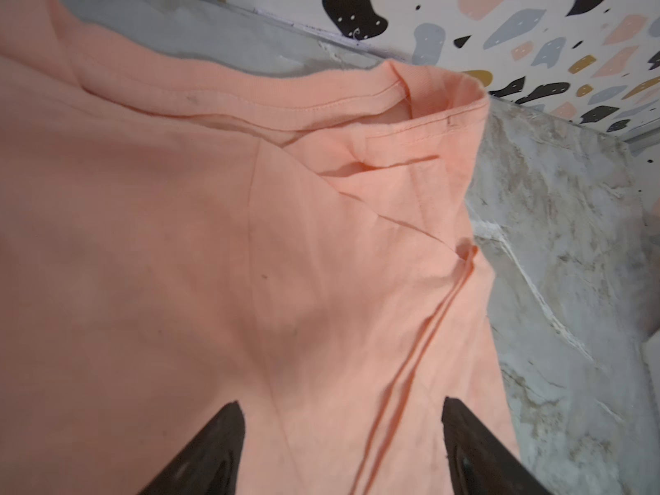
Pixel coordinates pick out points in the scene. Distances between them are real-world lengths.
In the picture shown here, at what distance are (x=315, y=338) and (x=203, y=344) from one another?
4.6cm

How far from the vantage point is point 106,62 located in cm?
11.1

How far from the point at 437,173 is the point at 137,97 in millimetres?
153

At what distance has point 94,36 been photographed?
0.111 metres

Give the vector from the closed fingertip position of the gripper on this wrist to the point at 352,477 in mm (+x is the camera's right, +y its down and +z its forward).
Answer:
(7, 46, 34)

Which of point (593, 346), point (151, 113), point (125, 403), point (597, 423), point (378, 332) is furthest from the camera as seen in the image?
point (593, 346)

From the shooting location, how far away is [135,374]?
98mm

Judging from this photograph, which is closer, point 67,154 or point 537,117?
point 67,154

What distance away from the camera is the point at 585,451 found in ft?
0.745

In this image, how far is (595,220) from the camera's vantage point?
314mm

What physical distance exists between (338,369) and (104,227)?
0.350ft

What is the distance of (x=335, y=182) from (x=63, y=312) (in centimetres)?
11.6

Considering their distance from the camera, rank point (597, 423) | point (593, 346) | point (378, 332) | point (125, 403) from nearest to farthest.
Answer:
point (125, 403) → point (378, 332) → point (597, 423) → point (593, 346)

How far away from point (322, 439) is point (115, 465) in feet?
0.247

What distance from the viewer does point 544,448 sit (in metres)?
0.199

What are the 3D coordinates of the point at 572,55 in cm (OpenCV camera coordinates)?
(22.3, -16.5, 25.2)

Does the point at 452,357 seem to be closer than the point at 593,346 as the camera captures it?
Yes

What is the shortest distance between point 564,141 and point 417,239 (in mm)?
279

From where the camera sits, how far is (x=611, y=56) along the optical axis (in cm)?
26.2

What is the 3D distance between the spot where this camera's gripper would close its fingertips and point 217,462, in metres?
0.038

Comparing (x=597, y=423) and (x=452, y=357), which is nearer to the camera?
(x=452, y=357)

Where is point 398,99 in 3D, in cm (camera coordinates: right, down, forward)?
(4.5, -8.9, 18.2)

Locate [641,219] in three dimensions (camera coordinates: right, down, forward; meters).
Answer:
(0.476, -0.040, 0.402)

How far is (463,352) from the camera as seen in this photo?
0.168 meters

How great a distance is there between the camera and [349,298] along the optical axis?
0.458 feet

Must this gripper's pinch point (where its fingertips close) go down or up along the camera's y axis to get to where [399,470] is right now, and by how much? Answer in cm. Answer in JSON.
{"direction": "down", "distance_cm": 5.1}

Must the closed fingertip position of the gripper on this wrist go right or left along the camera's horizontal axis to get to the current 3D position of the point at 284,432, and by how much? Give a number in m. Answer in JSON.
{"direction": "left", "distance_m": 0.023}
